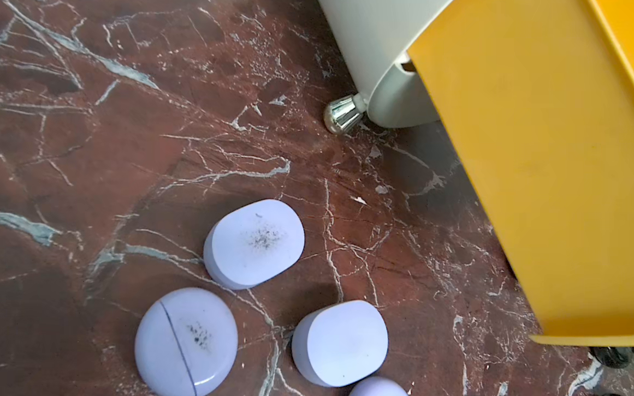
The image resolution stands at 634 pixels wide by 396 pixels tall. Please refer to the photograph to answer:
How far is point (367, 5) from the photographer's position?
0.696 ft

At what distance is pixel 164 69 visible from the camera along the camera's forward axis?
233 mm

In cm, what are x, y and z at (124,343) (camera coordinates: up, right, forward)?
(-6.7, -9.5, 17.2)

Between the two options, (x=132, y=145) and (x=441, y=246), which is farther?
(x=441, y=246)

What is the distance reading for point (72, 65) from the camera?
0.661 feet

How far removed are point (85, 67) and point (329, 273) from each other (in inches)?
7.57

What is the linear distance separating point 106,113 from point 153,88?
0.034 meters

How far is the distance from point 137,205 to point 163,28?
0.397 ft

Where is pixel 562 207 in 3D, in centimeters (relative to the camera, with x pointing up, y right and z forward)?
(-0.4, 10.8, 17.3)

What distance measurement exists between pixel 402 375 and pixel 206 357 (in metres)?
0.148

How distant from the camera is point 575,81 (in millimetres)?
157

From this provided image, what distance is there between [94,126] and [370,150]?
20.6 cm

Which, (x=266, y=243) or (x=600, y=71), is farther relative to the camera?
(x=266, y=243)

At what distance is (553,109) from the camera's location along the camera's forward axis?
16.5 cm

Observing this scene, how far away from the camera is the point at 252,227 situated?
201 mm

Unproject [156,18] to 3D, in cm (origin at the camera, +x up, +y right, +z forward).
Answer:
(11.3, -10.9, 24.2)

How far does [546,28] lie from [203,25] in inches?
8.26

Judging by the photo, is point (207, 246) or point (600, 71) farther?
point (207, 246)

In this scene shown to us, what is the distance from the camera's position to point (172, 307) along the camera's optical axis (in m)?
0.171

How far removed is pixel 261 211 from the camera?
208 mm

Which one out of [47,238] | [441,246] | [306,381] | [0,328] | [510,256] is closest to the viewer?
[0,328]

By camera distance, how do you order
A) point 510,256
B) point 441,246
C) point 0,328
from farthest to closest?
point 441,246, point 510,256, point 0,328

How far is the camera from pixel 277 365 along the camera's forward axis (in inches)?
8.31
